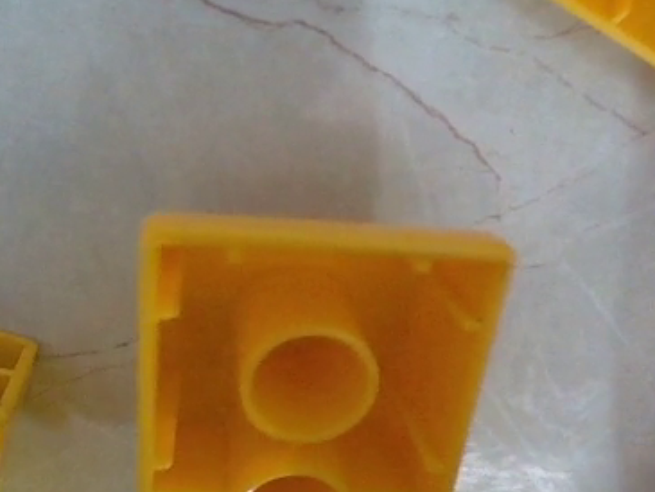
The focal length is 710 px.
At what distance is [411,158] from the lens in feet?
0.266

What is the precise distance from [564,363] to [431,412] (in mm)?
34

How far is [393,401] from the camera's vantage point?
7.4 cm

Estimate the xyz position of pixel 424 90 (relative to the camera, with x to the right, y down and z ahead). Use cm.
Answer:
(1.0, -1.7, 7.9)

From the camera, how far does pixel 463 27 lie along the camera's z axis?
77 mm

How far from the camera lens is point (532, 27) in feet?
0.256

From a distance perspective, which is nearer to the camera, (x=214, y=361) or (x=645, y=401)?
(x=214, y=361)

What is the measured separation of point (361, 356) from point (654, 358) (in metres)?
0.055

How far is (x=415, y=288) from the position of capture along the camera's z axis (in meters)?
0.068

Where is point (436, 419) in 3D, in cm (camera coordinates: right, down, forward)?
(1.0, 1.7, 6.7)

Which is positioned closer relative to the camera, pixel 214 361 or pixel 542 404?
pixel 214 361

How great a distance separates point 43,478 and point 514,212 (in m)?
0.069

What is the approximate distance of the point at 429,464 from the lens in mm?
67

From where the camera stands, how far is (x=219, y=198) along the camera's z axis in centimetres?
7.9

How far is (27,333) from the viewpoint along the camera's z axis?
8.1 cm

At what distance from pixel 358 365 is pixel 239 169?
0.027 m

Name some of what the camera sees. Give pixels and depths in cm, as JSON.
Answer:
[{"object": "yellow brick", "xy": [313, 410], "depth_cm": 6.5}]

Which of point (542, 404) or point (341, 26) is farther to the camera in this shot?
point (542, 404)
